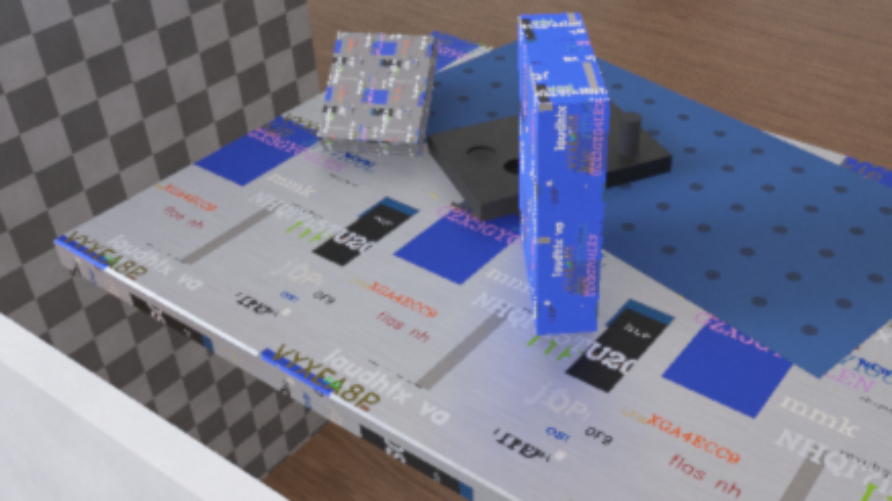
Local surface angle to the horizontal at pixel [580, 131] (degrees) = 90
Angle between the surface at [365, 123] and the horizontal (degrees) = 30
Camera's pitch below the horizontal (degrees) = 37
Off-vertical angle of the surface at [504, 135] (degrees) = 90
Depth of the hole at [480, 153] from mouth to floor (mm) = 3
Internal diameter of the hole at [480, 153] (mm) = 28
